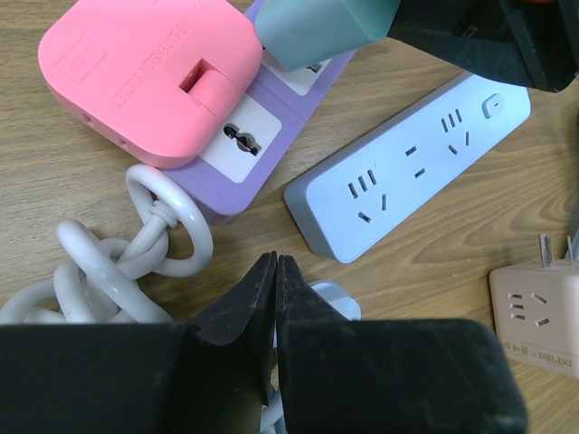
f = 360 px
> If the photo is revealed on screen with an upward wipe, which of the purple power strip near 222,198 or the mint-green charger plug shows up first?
the purple power strip
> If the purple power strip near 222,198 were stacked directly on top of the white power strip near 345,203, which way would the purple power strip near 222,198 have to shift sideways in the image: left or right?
right
